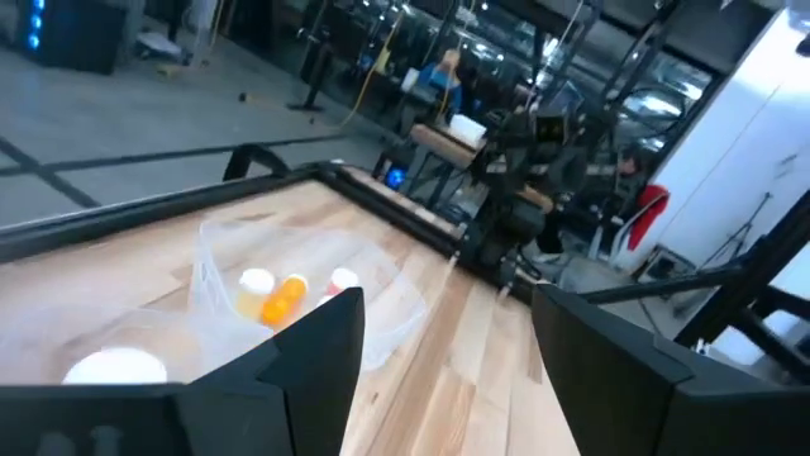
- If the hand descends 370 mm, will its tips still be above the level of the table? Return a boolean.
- False.
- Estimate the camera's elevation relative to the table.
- 288 mm.
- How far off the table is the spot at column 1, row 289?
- 0 mm.
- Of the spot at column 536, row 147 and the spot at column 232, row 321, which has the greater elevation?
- The spot at column 536, row 147.
